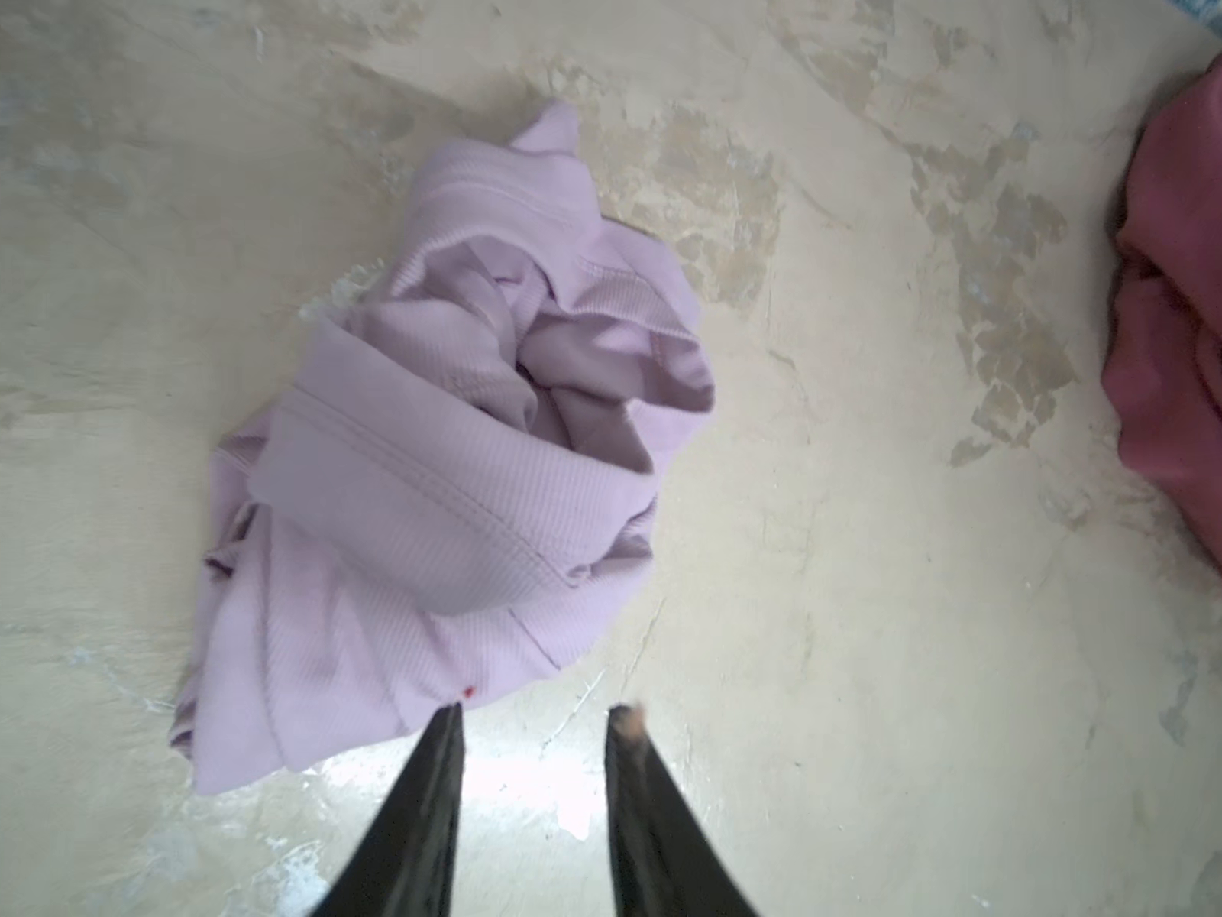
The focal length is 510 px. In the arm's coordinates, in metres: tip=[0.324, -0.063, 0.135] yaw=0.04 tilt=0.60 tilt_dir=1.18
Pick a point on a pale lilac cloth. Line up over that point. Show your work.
Pale lilac cloth: at (418, 533)
Where the gripper would land: (478, 649)
Offset right in the picture ≈ -0.020 m
Offset up in the picture ≈ 0.034 m
Picture right, in the arm's axes = (cos(yaw), sin(yaw)) = (cos(0.04), sin(0.04)) = (0.999, 0.040)
Picture up, in the arm's axes = (-sin(yaw), cos(yaw)) = (-0.040, 0.999)
Move = offset right * picture right + offset up * picture up = -0.020 * (0.999, 0.040) + 0.034 * (-0.040, 0.999) = (-0.021, 0.033) m
New position = tip + move = (0.324, -0.063) + (-0.021, 0.033) = (0.303, -0.030) m
Length of the move = sqrt((-0.021)^2 + 0.033^2) = 0.039 m
Lined up already (within 0.02 m)? 0.039 >= 0.02, so no
